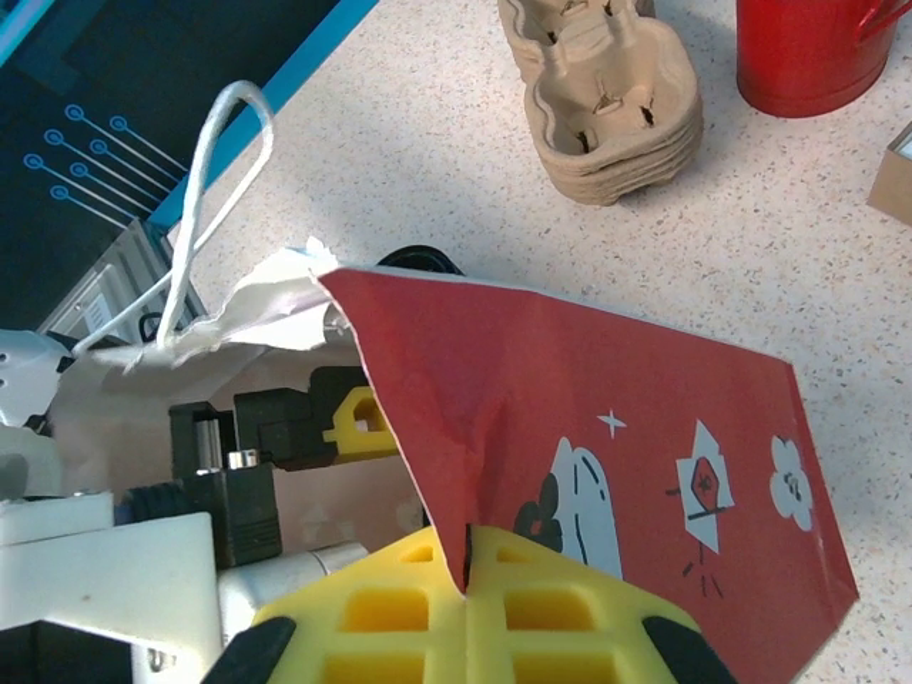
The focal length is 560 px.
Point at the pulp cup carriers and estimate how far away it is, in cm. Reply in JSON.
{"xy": [606, 93], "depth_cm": 40.0}
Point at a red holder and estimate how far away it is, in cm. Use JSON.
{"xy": [812, 43], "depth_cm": 32.9}
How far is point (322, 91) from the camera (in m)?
0.637
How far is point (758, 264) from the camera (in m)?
0.367
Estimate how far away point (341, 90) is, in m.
0.623
